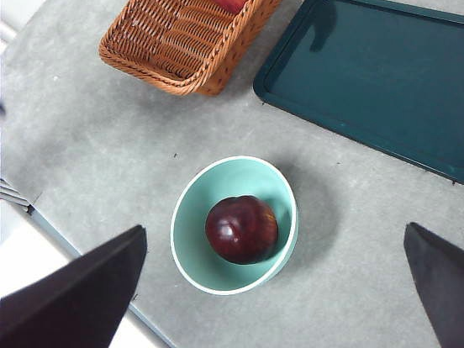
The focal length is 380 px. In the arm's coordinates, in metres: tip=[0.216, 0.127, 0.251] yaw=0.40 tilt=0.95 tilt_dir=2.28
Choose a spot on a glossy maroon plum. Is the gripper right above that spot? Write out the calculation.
Glossy maroon plum: at (241, 228)
Going straight down, the gripper lands at: (384, 312)
Offset right in the image ≈ -0.098 m
Offset up in the image ≈ 0.061 m
Image right, in the arm's axes = (cos(yaw), sin(yaw)) = (cos(0.40), sin(0.40)) = (0.921, 0.389)
Image up, in the arm's axes = (-sin(yaw), cos(yaw)) = (-0.389, 0.921)
Move = offset right · image right + offset up · image up = -0.098 · (0.921, 0.389) + 0.061 · (-0.389, 0.921) = (-0.114, 0.018) m
New position = tip + move = (0.216, 0.127) + (-0.114, 0.018) = (0.102, 0.145) m
Distance to move = √((-0.114)² + 0.018²) = 0.115 m
Lined up (within 0.02 m)? 0.115 ≥ 0.02, so no
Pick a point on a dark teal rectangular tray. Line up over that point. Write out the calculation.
Dark teal rectangular tray: at (432, 87)
Going straight down, the gripper lands at: (384, 312)
Offset right in the image ≈ 0.073 m
Offset up in the image ≈ 0.196 m
Image right, in the arm's axes = (cos(yaw), sin(yaw)) = (cos(0.40), sin(0.40)) = (0.921, 0.389)
Image up, in the arm's axes = (-sin(yaw), cos(yaw)) = (-0.389, 0.921)
Move = offset right · image right + offset up · image up = 0.073 · (0.921, 0.389) + 0.196 · (-0.389, 0.921) = (-0.009, 0.209) m
New position = tip + move = (0.216, 0.127) + (-0.009, 0.209) = (0.207, 0.336) m
Distance to move = √((-0.009)² + 0.209²) = 0.209 m
Already lined up (within 0.02 m)? 0.209 ≥ 0.02, so no
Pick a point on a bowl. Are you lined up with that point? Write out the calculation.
Bowl: at (234, 176)
Going straight down, the gripper lands at: (384, 312)
Offset right in the image ≈ -0.116 m
Offset up in the image ≈ 0.118 m
Image right, in the arm's axes = (cos(yaw), sin(yaw)) = (cos(0.40), sin(0.40)) = (0.921, 0.389)
Image up, in the arm's axes = (-sin(yaw), cos(yaw)) = (-0.389, 0.921)
Move = offset right · image right + offset up · image up = -0.116 · (0.921, 0.389) + 0.118 · (-0.389, 0.921) = (-0.153, 0.064) m
New position = tip + move = (0.216, 0.127) + (-0.153, 0.064) = (0.063, 0.191) m
Distance to move = √((-0.153)² + 0.064²) = 0.166 m
Lined up (within 0.02 m)? 0.166 ≥ 0.02, so no
